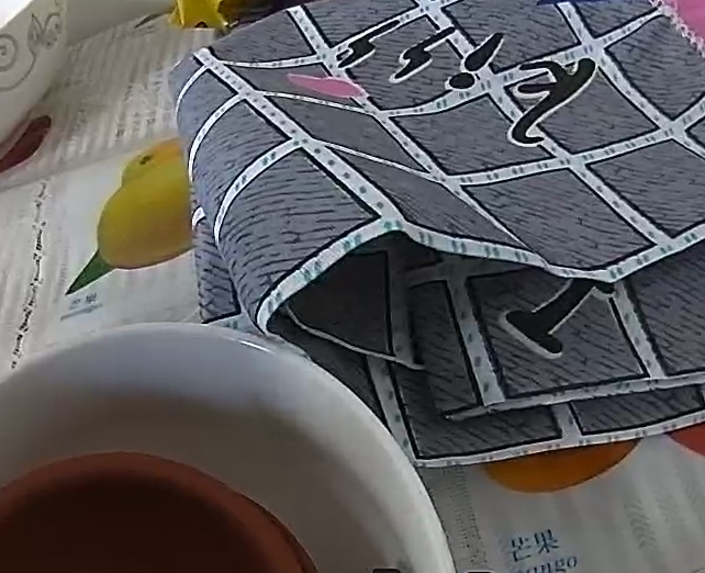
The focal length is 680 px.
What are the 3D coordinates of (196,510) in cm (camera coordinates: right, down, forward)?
(-2.9, 3.9, 11.5)

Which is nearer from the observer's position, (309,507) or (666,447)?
(309,507)

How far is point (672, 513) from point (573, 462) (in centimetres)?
2.7

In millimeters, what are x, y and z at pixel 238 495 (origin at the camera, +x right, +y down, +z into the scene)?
(-21, 37, 117)

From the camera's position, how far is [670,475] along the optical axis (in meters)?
0.142

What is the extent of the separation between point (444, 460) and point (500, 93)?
12.0cm

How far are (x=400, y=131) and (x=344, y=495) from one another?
0.113 metres

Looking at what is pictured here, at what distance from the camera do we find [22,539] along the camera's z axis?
0.110 m

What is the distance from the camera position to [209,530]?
114 millimetres

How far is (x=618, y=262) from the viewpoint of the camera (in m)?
0.147

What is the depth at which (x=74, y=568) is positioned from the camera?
11.3cm

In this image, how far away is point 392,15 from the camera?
0.741 ft

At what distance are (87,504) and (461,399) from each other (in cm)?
8.0

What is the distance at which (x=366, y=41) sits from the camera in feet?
0.731

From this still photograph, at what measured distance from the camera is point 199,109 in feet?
0.625

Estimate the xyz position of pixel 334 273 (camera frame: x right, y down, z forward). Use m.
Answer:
(-0.004, -0.003, 0.166)

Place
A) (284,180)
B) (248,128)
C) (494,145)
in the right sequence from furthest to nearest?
(494,145) → (248,128) → (284,180)

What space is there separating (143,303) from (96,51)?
253mm

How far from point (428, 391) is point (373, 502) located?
47 millimetres

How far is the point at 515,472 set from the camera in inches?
5.99

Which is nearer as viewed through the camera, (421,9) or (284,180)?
(284,180)

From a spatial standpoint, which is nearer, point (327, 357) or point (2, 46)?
point (327, 357)

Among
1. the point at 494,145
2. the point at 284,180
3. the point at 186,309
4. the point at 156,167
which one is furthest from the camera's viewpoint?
the point at 156,167
